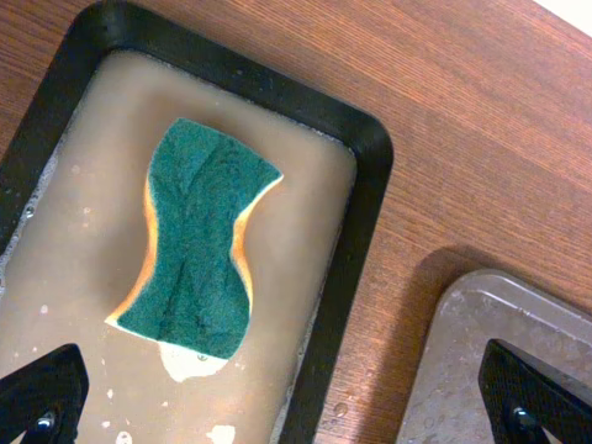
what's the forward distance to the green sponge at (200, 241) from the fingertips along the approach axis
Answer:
11.5 cm
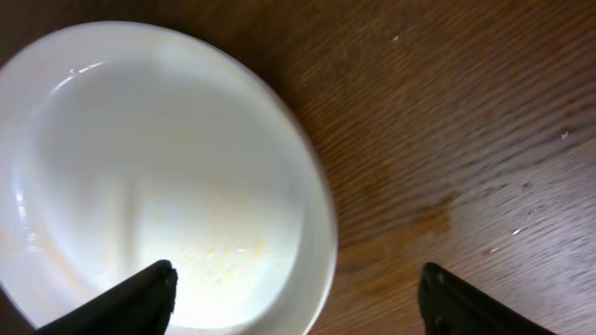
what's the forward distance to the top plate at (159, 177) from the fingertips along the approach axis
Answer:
8.0 cm
